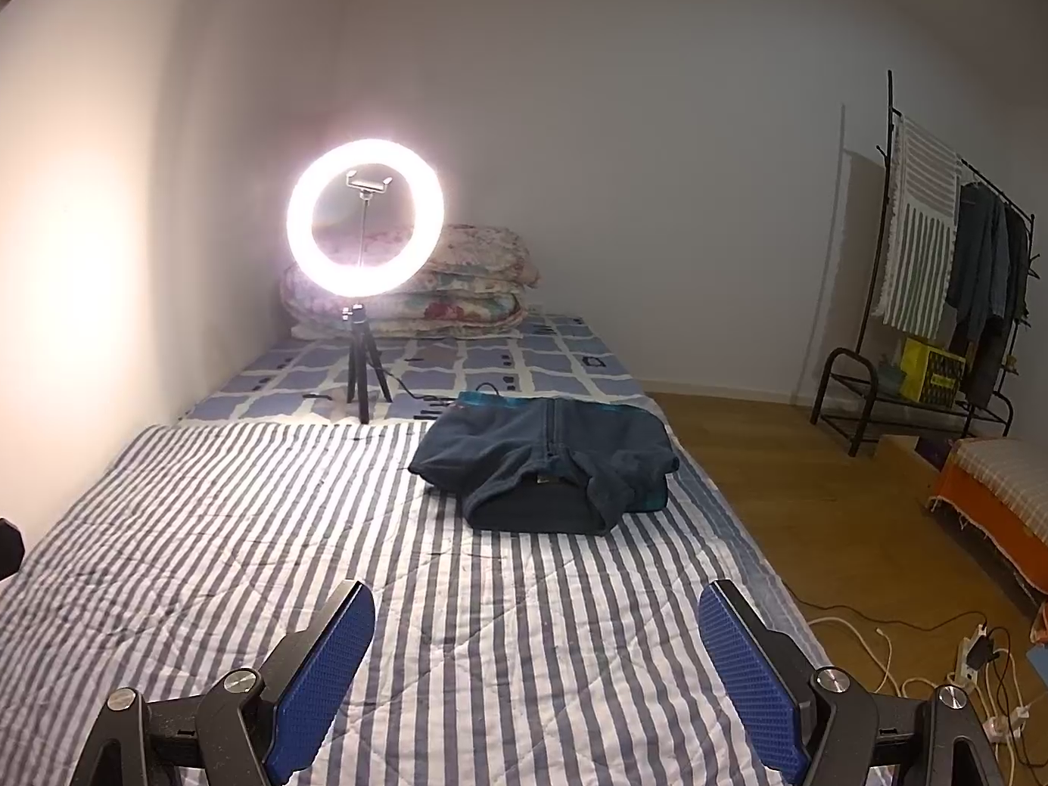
Question: Whats the length of the dark teal garment
Answer: 11.9 in

Question: What depth would a depth sensor at the camera report for the dark teal garment?
Answer: 20.3 in

Question: From the camera, how far is the bed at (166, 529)?
Answer: 16.5 in

